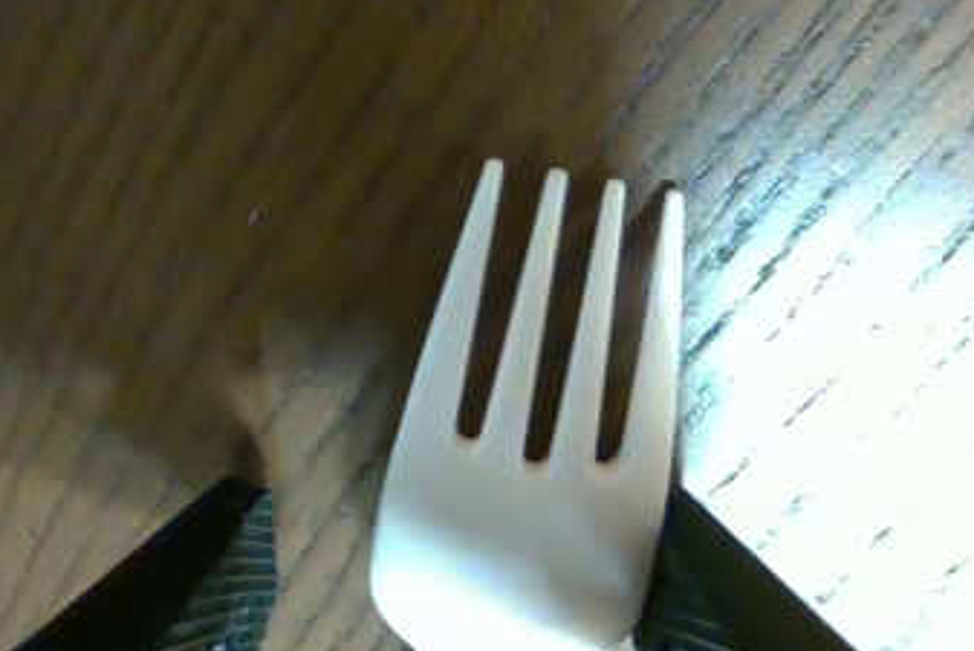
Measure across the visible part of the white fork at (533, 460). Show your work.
Real span ≈ 2.5 cm
Edges: (400, 434), (666, 487)
Span in pixels = √((666 − 400)² + (487 − 434)²) = 271 px
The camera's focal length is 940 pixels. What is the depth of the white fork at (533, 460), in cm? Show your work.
Depth = focal length × real span ÷ span in pixels = 940 × 2.5 ÷ 271 = 8.7 cm
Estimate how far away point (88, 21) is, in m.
0.076
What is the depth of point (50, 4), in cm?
7.5
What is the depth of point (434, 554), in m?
0.087
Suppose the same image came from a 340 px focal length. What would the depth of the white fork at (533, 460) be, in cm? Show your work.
Depth = focal length × real span ÷ span in pixels = 340 × 2.5 ÷ 271 = 3.1 cm
